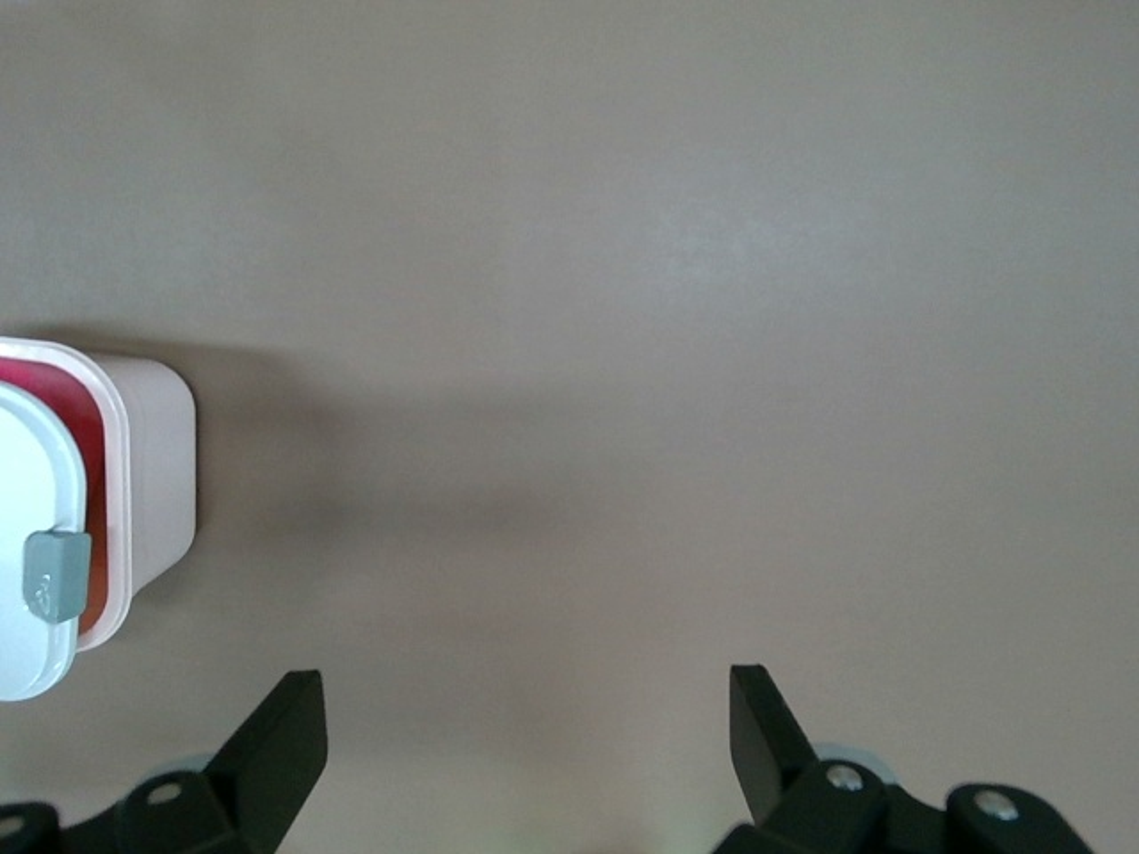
Question: If an object sitting exactly at the photo's centre swapped places with the red strip, which way would that object move, left or right?
Answer: left

Question: After mirroring the image left-to-right, which would appear higher, the red strip or the clip?
Answer: the red strip

